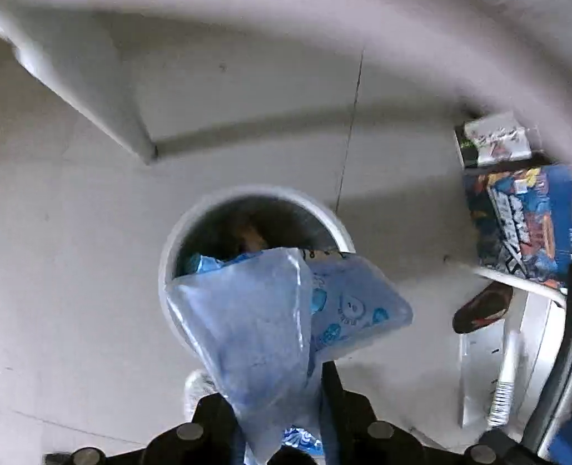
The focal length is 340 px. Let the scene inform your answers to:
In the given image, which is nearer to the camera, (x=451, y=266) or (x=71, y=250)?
(x=71, y=250)

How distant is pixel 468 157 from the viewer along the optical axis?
0.77 meters

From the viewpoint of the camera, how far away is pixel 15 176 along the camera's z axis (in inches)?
22.09

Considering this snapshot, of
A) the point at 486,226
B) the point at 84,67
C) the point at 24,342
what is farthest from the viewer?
the point at 486,226

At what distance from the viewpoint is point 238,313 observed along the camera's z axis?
10.3 cm

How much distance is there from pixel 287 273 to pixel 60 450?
87.2 cm

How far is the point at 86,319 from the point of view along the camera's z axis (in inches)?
23.61

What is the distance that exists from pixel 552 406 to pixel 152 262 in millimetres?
774

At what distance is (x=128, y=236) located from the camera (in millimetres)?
623

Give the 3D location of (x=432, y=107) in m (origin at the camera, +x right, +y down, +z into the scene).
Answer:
(0.375, -0.332, 0.786)

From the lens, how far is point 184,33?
2.114ft

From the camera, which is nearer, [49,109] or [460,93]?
[49,109]

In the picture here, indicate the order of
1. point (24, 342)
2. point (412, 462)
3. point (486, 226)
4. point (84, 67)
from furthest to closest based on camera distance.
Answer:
point (486, 226) → point (24, 342) → point (84, 67) → point (412, 462)

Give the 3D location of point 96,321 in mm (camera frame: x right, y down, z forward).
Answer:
(-390, 172, 605)

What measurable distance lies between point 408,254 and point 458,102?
0.46 meters

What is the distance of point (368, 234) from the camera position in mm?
740

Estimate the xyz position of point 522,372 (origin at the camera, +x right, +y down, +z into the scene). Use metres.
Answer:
(0.736, 0.401, 0.795)

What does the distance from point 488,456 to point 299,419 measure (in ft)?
0.19

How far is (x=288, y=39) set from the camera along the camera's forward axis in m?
0.70

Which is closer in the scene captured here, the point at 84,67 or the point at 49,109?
the point at 84,67

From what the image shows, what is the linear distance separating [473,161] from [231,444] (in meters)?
0.87

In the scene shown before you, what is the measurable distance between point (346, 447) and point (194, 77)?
72.6 centimetres

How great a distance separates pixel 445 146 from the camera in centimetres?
79.5
